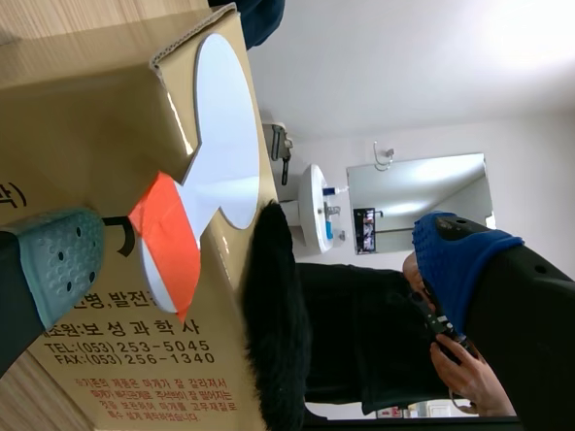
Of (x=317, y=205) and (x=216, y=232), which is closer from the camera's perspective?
(x=216, y=232)

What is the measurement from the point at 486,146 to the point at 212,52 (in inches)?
100.79

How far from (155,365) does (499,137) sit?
2602mm

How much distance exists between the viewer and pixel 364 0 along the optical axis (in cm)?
130.7

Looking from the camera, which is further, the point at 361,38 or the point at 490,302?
the point at 361,38

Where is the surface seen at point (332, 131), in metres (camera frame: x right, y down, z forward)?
(0.286, -0.533, 2.405)

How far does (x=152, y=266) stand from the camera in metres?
0.077

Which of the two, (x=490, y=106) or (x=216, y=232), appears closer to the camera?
(x=216, y=232)

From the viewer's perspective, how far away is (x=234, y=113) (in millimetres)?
143

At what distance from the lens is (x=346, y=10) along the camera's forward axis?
1354 mm

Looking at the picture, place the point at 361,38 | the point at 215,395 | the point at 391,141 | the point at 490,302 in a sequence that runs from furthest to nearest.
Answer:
the point at 391,141, the point at 361,38, the point at 215,395, the point at 490,302

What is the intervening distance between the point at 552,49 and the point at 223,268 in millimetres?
2021

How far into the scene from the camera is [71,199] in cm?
11.2

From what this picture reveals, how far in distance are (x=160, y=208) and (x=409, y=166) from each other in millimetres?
2606

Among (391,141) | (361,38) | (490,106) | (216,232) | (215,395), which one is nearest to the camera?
(216,232)

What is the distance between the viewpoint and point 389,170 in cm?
255.3

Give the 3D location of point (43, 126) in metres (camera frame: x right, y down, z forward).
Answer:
(-0.064, -0.023, 0.099)

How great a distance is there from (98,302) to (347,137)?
2.484 m

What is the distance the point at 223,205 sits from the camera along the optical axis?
12.6cm

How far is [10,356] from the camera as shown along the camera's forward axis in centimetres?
8.4

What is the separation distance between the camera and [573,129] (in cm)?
220.8

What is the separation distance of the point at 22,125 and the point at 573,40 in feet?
6.706

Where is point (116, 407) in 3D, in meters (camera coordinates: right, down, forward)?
(-0.084, 0.094, 0.186)
